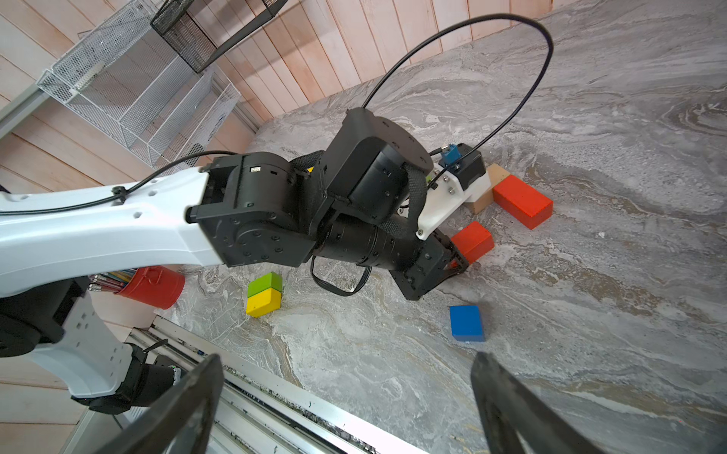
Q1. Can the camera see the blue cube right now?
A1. yes

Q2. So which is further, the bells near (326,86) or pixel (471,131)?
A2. I can't tell, because I don't see any bells.

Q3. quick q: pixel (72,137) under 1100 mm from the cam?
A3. yes

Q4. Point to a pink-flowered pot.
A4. I can't answer that: there isn't a pink-flowered pot in the photo.

